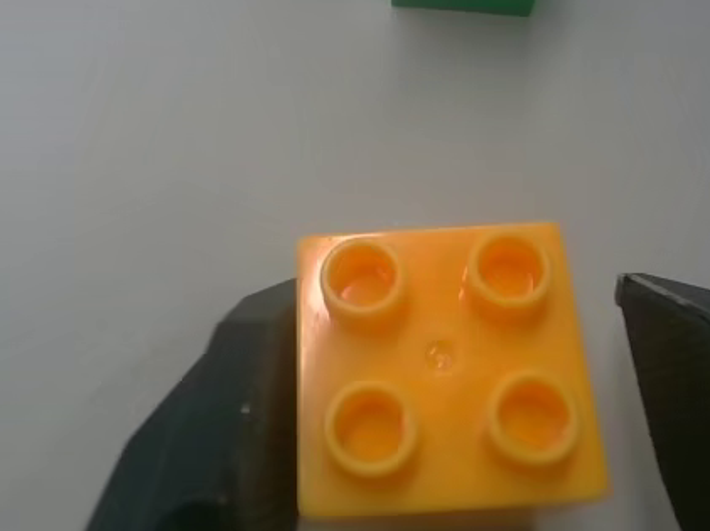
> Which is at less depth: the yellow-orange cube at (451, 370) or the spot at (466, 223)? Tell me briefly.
The yellow-orange cube at (451, 370), by the look of it.
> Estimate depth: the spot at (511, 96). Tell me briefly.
13.2cm or so.
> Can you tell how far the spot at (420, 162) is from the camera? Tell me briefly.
About 12.4cm.
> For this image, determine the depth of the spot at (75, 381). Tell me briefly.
10.4cm, roughly.
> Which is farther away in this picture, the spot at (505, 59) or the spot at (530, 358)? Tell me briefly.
It's the spot at (505, 59).
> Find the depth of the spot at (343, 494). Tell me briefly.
About 7.1cm from the camera.
